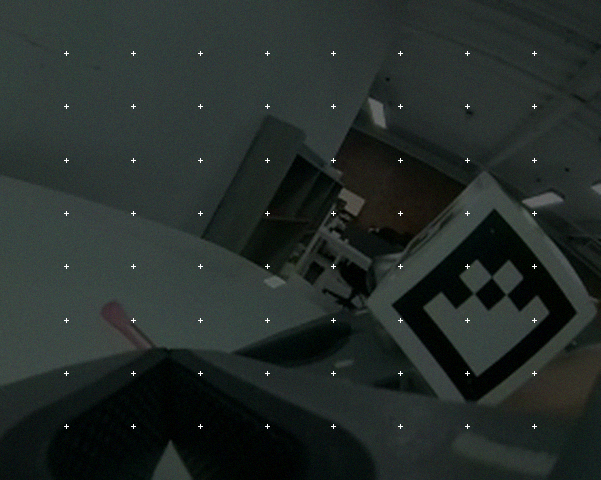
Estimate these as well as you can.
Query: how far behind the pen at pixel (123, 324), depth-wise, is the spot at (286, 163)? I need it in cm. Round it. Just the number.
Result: 65
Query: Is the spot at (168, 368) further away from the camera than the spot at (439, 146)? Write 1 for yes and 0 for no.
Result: 0
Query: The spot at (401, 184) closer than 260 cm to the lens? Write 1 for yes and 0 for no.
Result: 0
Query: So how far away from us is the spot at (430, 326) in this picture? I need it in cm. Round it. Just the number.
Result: 12
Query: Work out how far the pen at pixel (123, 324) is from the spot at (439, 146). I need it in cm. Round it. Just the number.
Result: 539
